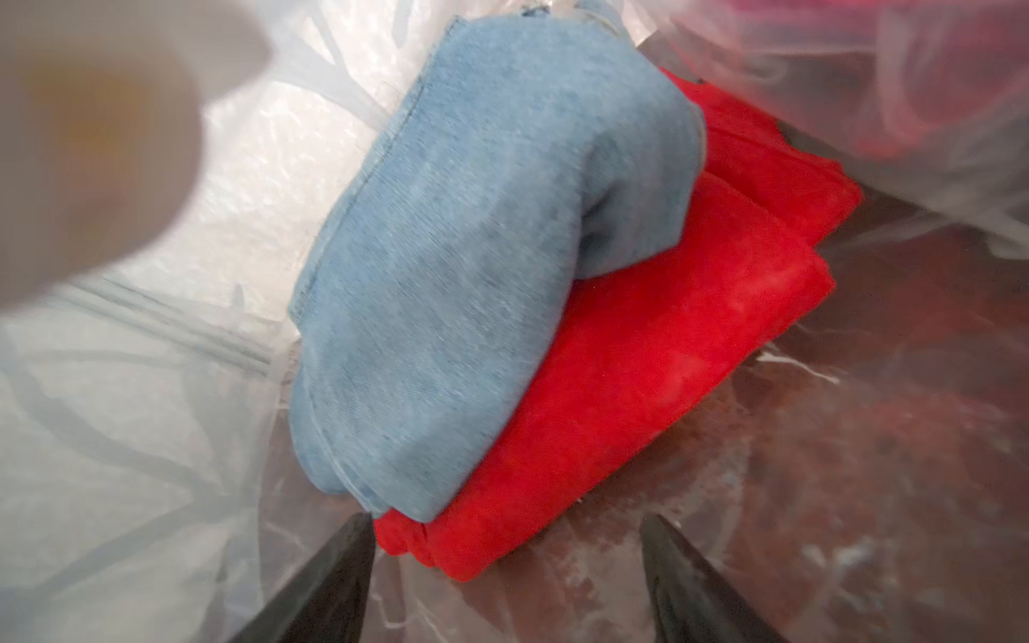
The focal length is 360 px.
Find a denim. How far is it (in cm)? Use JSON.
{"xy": [523, 184], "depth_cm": 12.7}
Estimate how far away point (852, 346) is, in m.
0.133
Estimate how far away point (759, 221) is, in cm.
12.4
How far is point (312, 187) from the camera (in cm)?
39.4
